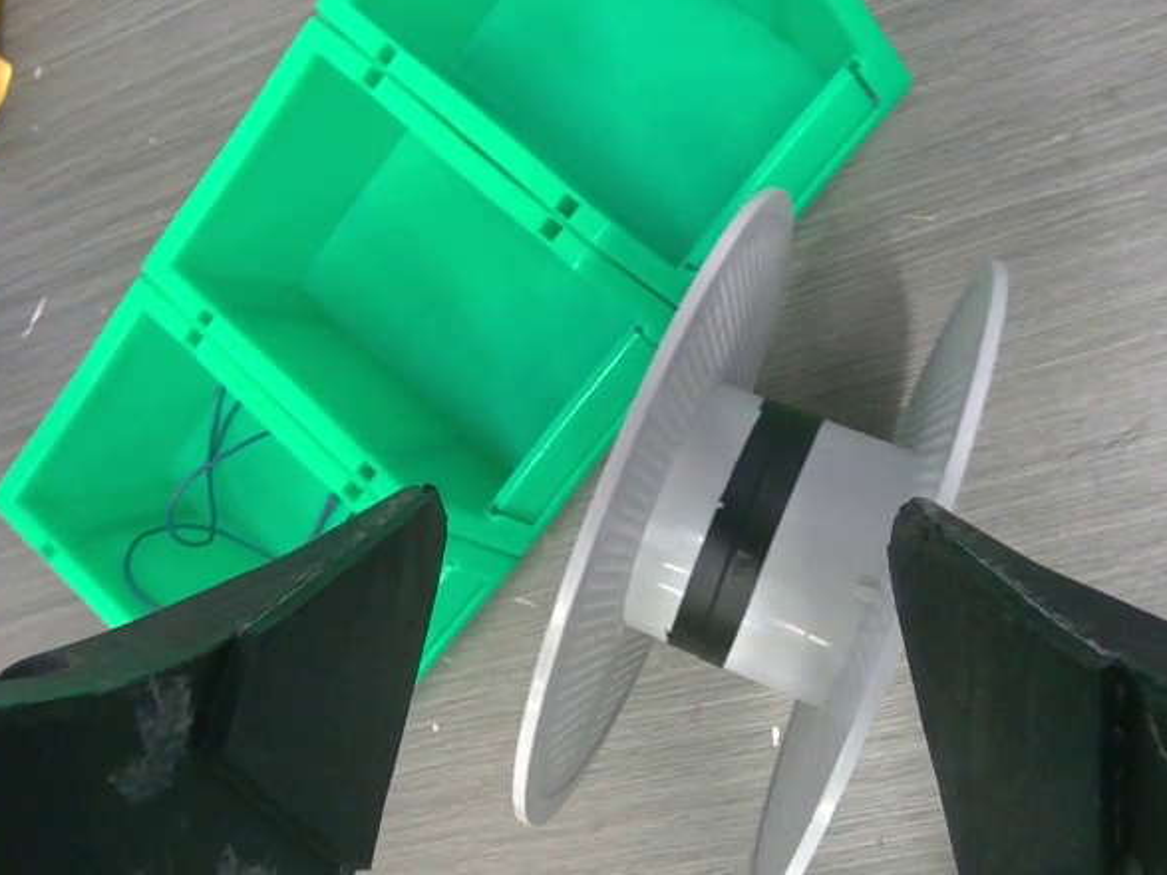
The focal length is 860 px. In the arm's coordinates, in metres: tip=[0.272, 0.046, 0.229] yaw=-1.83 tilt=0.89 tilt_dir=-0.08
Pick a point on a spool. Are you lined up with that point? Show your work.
Spool: at (728, 565)
Going straight down, the gripper lands at: (730, 477)
Gap right in the picture ≈ 0.000 m
Gap up in the picture ≈ -0.023 m
Picture right, in the arm's axes = (cos(yaw), sin(yaw)) = (cos(-1.83), sin(-1.83)) = (-0.256, -0.967)
Picture up, in the arm's axes = (-sin(yaw), cos(yaw)) = (0.967, -0.256)
Move = gap right × picture right + gap up × picture up = 0.000 × (-0.256, -0.967) + (-0.023) × (0.967, -0.256) = (-0.022, 0.006) m
New position = tip + move = (0.272, 0.046) + (-0.022, 0.006) = (0.250, 0.052) m
Length of the move = √((-0.022)² + 0.006²) = 0.023 m
Lined up (within 0.02 m)? 0.023 ≥ 0.02, so no
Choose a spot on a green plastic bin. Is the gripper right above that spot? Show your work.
Green plastic bin: at (657, 58)
Going straight down, the gripper lands at: (730, 477)
Gap right in the picture ≈ -0.051 m
Gap up in the picture ≈ 0.166 m
Picture right, in the arm's axes = (cos(yaw), sin(yaw)) = (cos(-1.83), sin(-1.83)) = (-0.256, -0.967)
Picture up, in the arm's axes = (-sin(yaw), cos(yaw)) = (0.967, -0.256)
Move = gap right × picture right + gap up × picture up = -0.051 × (-0.256, -0.967) + 0.166 × (0.967, -0.256) = (0.174, 0.007) m
New position = tip + move = (0.272, 0.046) + (0.174, 0.007) = (0.446, 0.053) m
Length of the move = √(0.174² + 0.007²) = 0.174 m
Lined up (within 0.02 m)? 0.174 ≥ 0.02, so no
